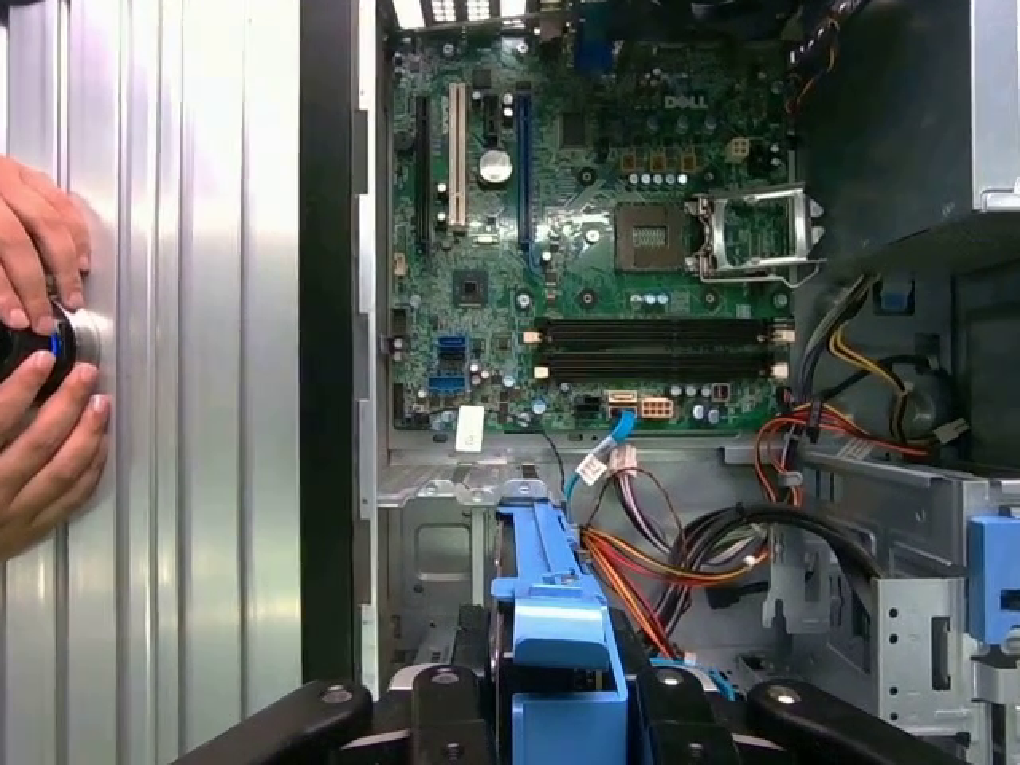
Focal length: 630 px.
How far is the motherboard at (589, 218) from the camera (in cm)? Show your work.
Physical size ≈ 22.4 cm
Edges: (587, 429), (592, 63)
Size in the image = sqrt((592 - 587)^2 + (429 - 63)^2) = 366 px
Depth = focal length * physical size / size in the image = 630 * 22.4 / 366 = 38.6 cm
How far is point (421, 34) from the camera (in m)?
0.380
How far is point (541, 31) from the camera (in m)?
0.365
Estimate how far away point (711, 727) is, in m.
0.094
